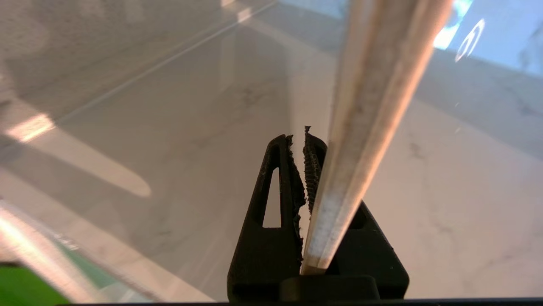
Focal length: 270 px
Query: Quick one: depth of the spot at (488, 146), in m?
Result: 0.344 m
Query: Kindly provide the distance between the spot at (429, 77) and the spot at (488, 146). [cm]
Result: 15.4 cm
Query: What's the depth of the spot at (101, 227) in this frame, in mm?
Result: 206 mm
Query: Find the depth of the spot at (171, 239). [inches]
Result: 8.1 in
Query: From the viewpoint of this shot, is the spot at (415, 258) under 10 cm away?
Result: no
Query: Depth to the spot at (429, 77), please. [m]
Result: 0.444 m
